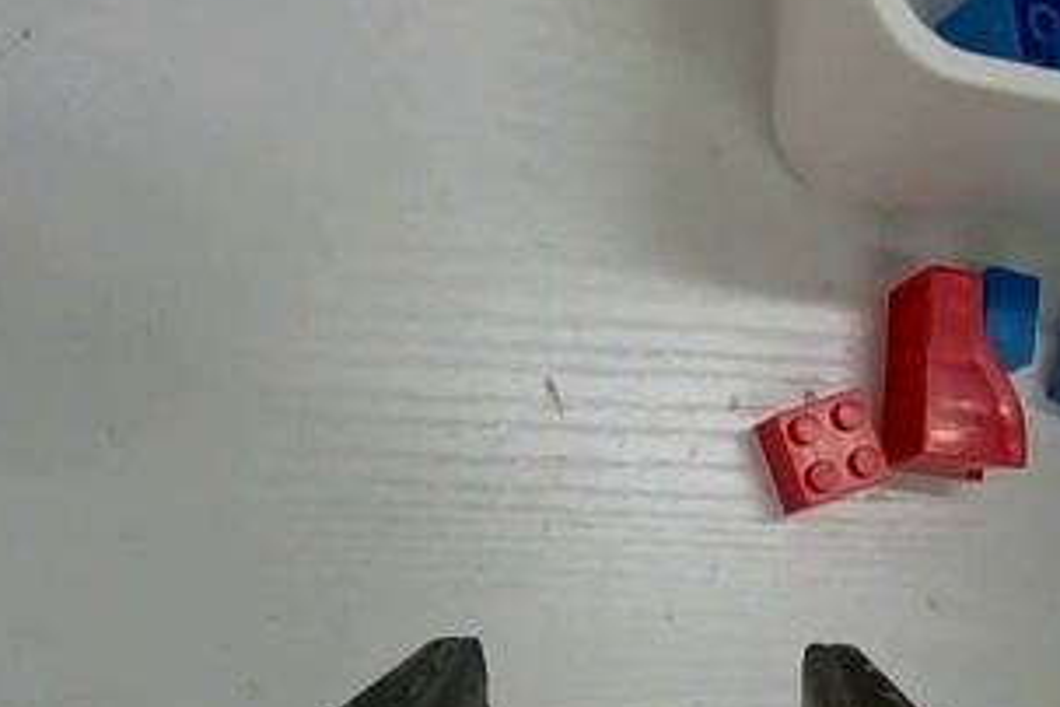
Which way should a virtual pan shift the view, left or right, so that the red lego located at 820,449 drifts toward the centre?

right

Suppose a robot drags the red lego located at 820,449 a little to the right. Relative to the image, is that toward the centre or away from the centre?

away from the centre

